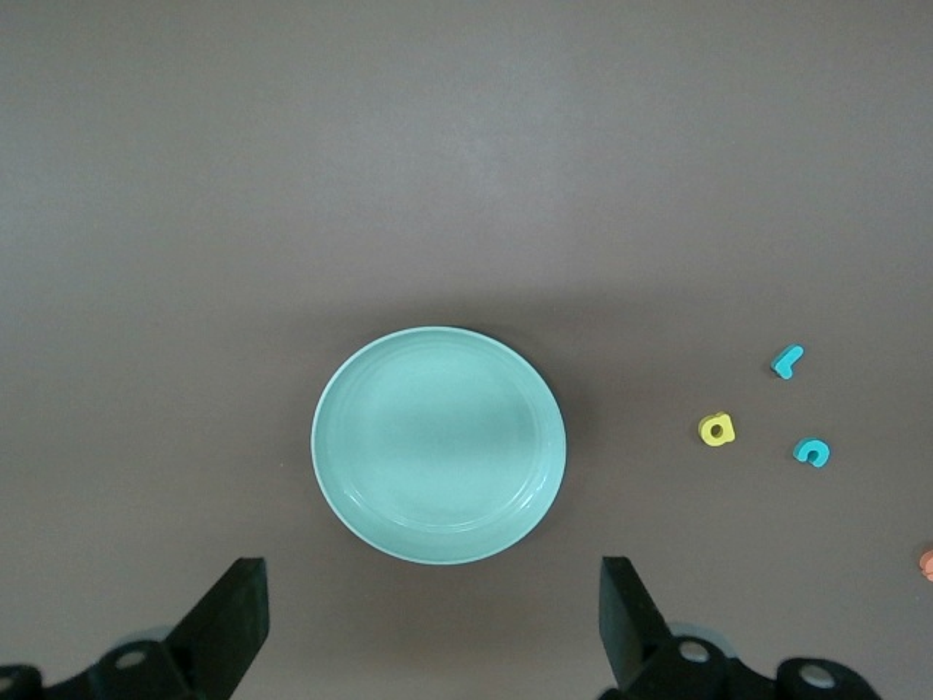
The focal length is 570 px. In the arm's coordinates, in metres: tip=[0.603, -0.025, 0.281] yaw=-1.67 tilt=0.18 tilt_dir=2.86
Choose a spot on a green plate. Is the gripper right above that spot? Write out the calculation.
Green plate: pixel (439, 441)
Going straight down, the gripper lands at: (468, 344)
Error right in the image ≈ -0.026 m
Error up in the image ≈ -0.082 m
Image right, in the arm's axes = (cos(yaw), sin(yaw)) = (cos(-1.67), sin(-1.67)) = (-0.099, -0.995)
Image up, in the arm's axes = (-sin(yaw), cos(yaw)) = (0.995, -0.099)
Move = error right * image right + error up * image up = -0.026 * (-0.099, -0.995) + (-0.082) * (0.995, -0.099) = (-0.079, 0.034) m
Goal = tip + move = (0.603, -0.025) + (-0.079, 0.034) = (0.524, 0.009) m
Distance to move = sqrt((-0.079)^2 + 0.034^2) = 0.086 m
Lined up (within 0.02 m)? 0.086 >= 0.02, so no
